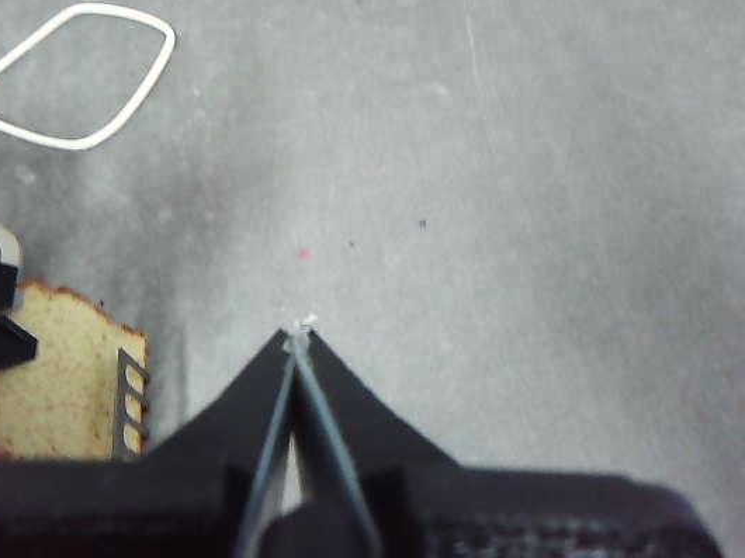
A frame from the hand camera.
[request] the move, not forward, that aims the claw at the bread, in cm? Answer in JSON. Use signs: + is right and down.
[reply] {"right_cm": -13.8, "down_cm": 14.4}
[request] Along the approach direction, how far must the gripper still advance to reach the bread, in cm? Answer in JSON.
[reply] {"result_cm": 16.5}
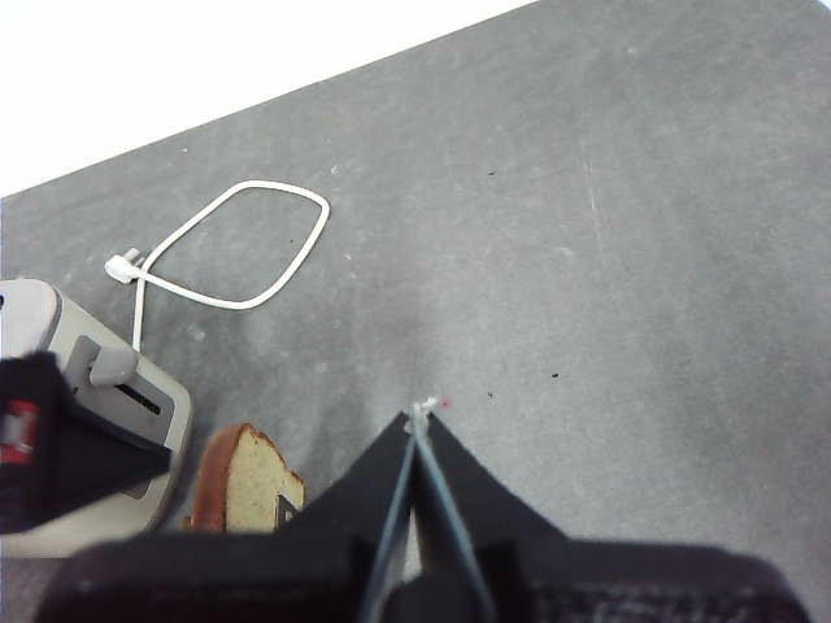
[request] the move, not forward, that aims the claw at the bread, in cm? Answer in JSON. Count right and down as positive.
[reply] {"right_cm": -10.0, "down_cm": 13.9}
[request] Along the approach direction, how far must the gripper still advance to reach the bread, in cm? Answer in JSON.
[reply] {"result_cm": 15.9}
